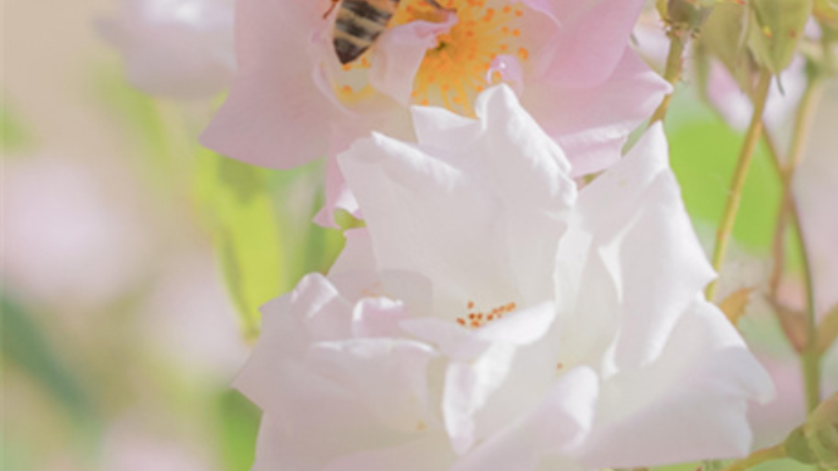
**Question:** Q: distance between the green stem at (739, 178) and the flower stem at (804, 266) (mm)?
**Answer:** 24

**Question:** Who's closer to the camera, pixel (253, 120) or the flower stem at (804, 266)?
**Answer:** pixel (253, 120)

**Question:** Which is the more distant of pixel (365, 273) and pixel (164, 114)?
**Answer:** pixel (164, 114)

